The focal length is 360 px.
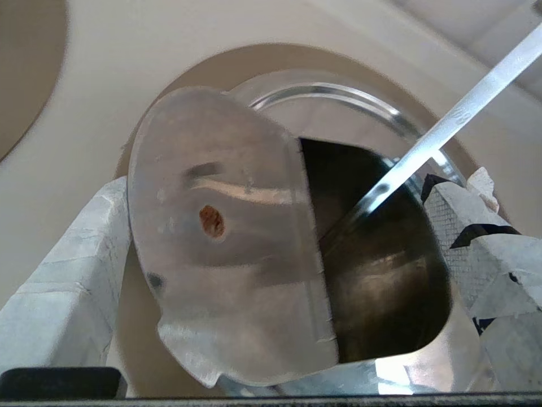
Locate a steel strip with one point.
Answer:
[462, 107]

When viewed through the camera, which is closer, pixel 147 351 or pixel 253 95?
pixel 147 351

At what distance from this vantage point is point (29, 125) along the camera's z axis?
171 mm

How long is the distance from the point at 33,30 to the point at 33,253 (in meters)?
0.12

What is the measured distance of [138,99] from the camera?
0.20 m

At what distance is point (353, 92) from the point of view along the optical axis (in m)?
0.27

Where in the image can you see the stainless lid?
[225, 237]

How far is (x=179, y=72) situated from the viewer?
0.718ft

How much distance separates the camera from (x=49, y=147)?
0.17 m

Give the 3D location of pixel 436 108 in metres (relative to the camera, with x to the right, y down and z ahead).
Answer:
(0.145, -0.083, 0.325)

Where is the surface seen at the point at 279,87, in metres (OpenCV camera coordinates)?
(0.006, -0.078, 0.244)

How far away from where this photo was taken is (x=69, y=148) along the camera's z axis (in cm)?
17.6

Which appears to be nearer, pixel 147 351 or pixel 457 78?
pixel 147 351

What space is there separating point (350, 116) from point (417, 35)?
0.360 ft

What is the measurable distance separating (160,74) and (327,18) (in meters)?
0.16

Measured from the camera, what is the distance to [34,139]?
17.0 cm

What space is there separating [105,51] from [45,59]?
0.105 ft

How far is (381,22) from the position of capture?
30.2 cm

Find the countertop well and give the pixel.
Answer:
(383, 277)

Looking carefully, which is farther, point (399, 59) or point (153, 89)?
point (399, 59)
